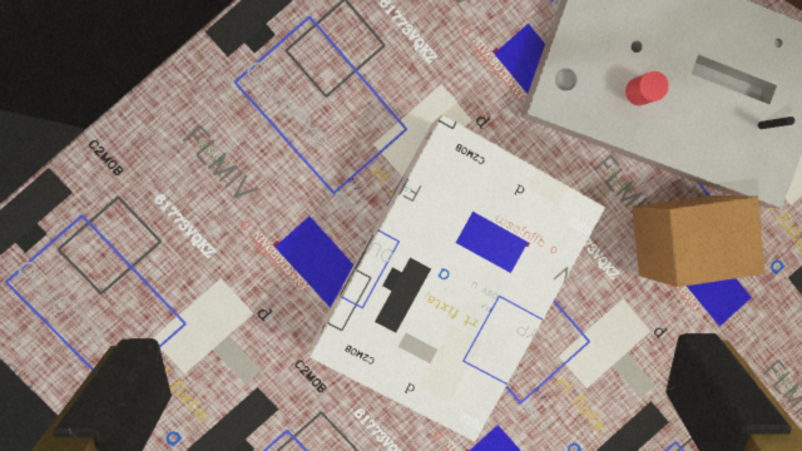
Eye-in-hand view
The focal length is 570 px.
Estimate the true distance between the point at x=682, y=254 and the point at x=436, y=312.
roughly 18.1 centimeters
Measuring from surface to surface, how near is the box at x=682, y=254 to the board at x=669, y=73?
roughly 0.6 centimeters
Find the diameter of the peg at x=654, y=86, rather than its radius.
roughly 2.2 centimeters
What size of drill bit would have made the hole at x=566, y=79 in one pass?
roughly 1.7 centimeters
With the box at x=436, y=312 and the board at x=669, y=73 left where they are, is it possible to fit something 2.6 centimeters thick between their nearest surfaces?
yes
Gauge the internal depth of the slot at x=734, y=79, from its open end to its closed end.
roughly 1.6 centimeters
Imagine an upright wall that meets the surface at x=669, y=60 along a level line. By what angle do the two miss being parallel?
roughly 90°
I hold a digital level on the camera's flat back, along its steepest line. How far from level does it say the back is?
roughly 6°
